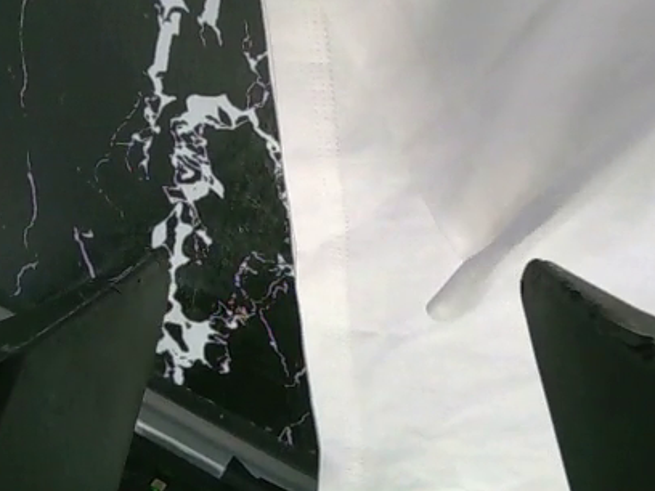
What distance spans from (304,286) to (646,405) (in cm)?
17.7

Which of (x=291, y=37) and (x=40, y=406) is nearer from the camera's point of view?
(x=40, y=406)

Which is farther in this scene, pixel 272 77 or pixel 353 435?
pixel 353 435

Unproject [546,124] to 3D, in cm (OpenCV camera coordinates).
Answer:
(6.8, -3.8, 19.0)

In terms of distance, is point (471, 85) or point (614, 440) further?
point (471, 85)

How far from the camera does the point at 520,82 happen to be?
0.187 meters

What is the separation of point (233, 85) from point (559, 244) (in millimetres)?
127

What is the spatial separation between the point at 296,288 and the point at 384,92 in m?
0.094

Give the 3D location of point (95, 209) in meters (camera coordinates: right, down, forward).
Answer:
(-0.103, -0.016, 0.280)

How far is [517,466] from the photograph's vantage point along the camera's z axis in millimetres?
265

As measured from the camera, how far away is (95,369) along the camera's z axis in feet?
0.374

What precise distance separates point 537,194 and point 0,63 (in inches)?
8.67

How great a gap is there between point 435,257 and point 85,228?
162 millimetres

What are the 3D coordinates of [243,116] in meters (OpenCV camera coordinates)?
(-0.031, -0.048, 0.229)

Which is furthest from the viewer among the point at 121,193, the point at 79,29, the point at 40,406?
the point at 121,193

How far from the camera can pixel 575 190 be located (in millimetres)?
197

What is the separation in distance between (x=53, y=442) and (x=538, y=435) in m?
0.204

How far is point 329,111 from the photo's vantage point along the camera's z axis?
214 millimetres

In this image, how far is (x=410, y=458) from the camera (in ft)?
0.937

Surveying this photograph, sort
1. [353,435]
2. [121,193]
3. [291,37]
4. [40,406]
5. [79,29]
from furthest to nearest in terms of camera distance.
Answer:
[353,435] → [121,193] → [79,29] → [291,37] → [40,406]

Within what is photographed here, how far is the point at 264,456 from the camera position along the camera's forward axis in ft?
1.060

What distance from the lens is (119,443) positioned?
0.126 metres

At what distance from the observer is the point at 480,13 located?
181 millimetres
